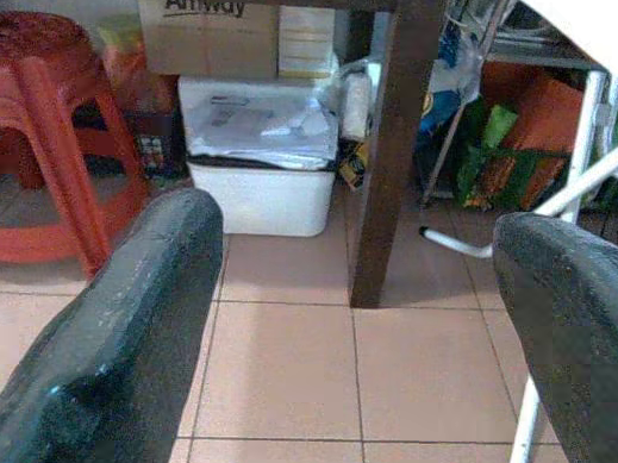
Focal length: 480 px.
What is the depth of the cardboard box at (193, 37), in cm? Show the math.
Physical size ≈ 29.5 cm
Edges: (144, 36), (277, 39)
Size in the image = √((277 − 144)² + (39 − 36)²) = 133 px
Distance from the camera = focal length × physical size / size in the image = 480 × 29.5 / 133 = 106.5 cm
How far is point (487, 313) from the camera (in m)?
1.027
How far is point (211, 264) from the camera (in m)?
0.094
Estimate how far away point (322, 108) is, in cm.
112.5
